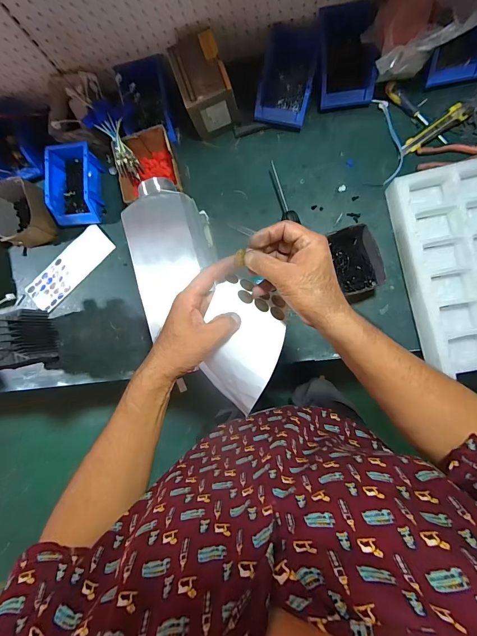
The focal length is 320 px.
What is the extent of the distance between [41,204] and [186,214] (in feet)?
1.48

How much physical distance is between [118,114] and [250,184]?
1.100 feet

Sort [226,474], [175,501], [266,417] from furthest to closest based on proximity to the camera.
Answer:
[266,417]
[226,474]
[175,501]

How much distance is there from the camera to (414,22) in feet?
1.97

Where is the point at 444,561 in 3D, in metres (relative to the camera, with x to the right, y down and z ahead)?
(0.125, 0.148, 0.193)

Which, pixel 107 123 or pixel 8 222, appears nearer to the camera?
pixel 107 123

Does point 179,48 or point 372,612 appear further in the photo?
point 179,48

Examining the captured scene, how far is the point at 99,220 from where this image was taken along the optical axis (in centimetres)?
82.4

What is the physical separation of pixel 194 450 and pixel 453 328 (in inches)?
24.97

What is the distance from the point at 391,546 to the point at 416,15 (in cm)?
85.3

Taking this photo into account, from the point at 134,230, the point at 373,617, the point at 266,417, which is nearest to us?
the point at 373,617

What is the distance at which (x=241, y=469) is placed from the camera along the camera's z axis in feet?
1.11

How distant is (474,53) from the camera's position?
26.36 inches

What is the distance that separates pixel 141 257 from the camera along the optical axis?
60.0 cm

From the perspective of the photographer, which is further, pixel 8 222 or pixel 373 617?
pixel 8 222

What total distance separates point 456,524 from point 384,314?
0.56m

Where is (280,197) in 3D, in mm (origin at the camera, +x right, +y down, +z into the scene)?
(102, -294, 774)

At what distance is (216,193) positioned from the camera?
81.2 cm

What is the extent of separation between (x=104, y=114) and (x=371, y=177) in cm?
62.3

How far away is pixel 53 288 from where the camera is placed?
86.5 centimetres

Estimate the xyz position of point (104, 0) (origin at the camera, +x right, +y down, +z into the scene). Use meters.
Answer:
(-0.261, -0.621, 0.621)

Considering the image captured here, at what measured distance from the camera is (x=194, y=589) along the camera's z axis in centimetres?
20.6

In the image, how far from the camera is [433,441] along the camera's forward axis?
34.7 cm
